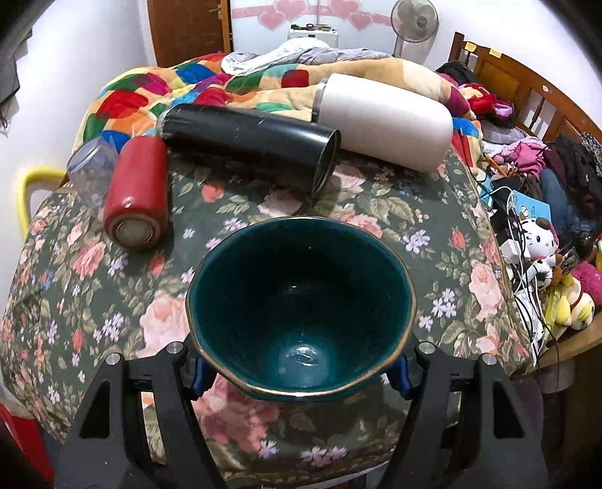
Of the white flask near (387, 120) and the red bottle near (137, 192), the one nearer the lens is the red bottle.
Between the teal cup near (301, 305) and the black flask near (252, 143), the one that comes first in depth is the teal cup.
The distance between the lens and the counter near (432, 210) is 202 millimeters.
Relative to the camera, pixel (283, 178) sits at a depth of 178 millimeters.
Going straight from the red bottle near (137, 192) to the black flask near (252, 143) covers 99 millimeters.
Between the counter near (432, 210) and the teal cup near (301, 305), the distance is 172 millimeters.
